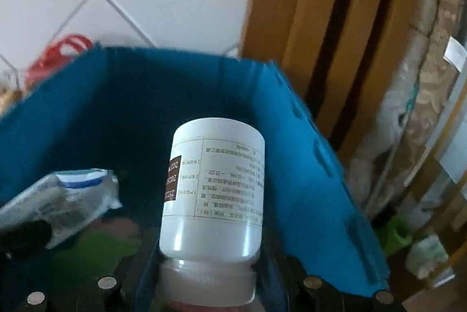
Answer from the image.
**If a gripper meant to grasp the rightmost of the packet at (53, 204) or the white pill bottle at (215, 192) in the image slipped onto the other one, which did it end up grasping? Format: JSON**
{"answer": "the packet"}

**If a wiper moved rightward across the whole photo, which would it pass later, the white pill bottle at (215, 192) or the packet at (53, 204)? Format: JSON**
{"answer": "the white pill bottle"}

**To drop the bin at (321, 167) out of the shot soonest, which way should the camera pan, left or right? Format: JSON**
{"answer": "left"}

